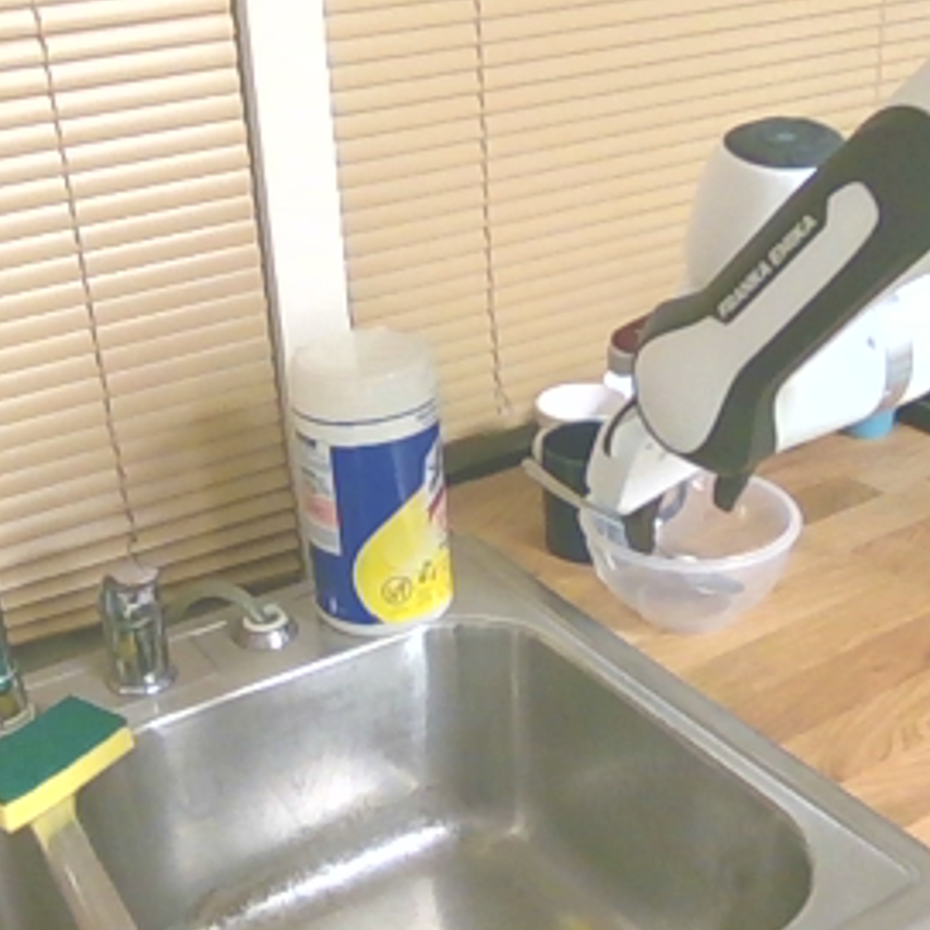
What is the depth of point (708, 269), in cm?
79.8
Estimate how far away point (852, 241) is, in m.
0.593
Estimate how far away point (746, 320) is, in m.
0.661
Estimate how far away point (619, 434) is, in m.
0.852
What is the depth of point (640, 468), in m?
0.865
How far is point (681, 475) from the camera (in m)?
0.908
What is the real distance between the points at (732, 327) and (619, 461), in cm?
21.1
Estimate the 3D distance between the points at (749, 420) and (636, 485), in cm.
19.5
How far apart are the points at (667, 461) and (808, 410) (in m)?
0.182
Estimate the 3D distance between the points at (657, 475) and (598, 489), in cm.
3.9
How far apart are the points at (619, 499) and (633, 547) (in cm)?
12.1
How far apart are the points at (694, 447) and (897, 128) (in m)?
0.210
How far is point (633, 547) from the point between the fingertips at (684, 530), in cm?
5.0
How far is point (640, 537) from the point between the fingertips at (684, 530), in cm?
6.1
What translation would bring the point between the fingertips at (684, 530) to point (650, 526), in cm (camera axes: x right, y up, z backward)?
-3.8, 0.7, 6.9
